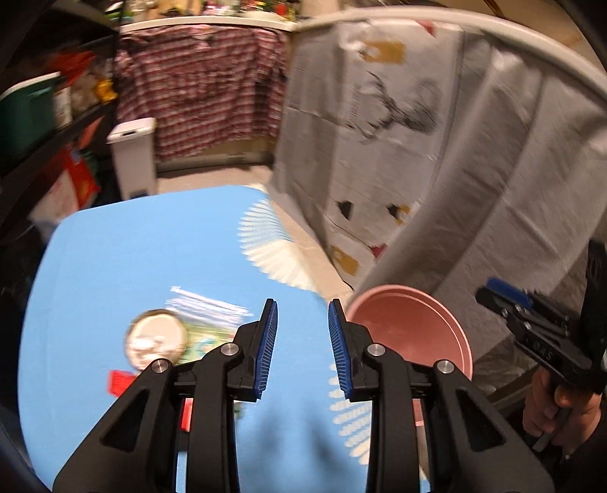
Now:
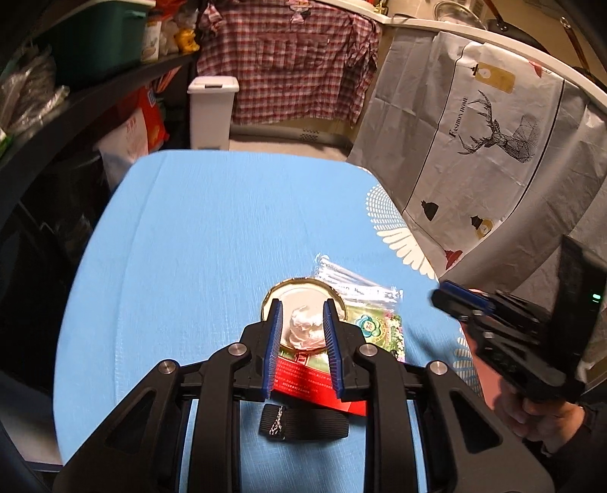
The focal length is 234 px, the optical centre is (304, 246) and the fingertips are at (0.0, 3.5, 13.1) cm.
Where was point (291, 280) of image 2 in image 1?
[147, 313]
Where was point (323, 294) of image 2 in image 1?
[169, 321]
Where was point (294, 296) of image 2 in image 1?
[147, 326]
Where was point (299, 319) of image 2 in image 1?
[135, 346]
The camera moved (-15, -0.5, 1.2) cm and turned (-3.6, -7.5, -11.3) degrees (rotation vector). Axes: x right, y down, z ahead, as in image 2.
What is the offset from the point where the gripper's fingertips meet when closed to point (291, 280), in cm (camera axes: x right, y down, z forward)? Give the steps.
In image 1: (147, 313)
Lens distortion: too large to triangulate
Depth ~ 23.4 cm
Right of the camera = (x - centre x) * depth / focal length = (291 - 304) * 23.4 / 234 = -1.3 cm
Down from the camera = (y - centre y) * depth / focal length = (280 - 246) * 23.4 / 234 = 3.4 cm
From the fingertips = (right, down, depth) - fingertips = (-1.3, 3.4, 23.4) - (0.0, 3.5, 13.1) = (-1.3, -0.1, 10.3) cm
Between the fingers? no
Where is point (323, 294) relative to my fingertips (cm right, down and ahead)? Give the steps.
In image 1: (169, 321)
Lens distortion: too large to triangulate
Depth ~ 22.8 cm
Right of the camera = (x - centre x) * depth / focal length = (323 - 304) * 22.8 / 234 = 1.9 cm
Down from the camera = (y - centre y) * depth / focal length = (294 - 246) * 22.8 / 234 = 4.7 cm
From the fingertips = (right, down, depth) - fingertips = (1.9, 4.7, 22.8) - (0.0, 3.5, 13.1) = (1.9, 1.2, 9.7) cm
Between the fingers? no
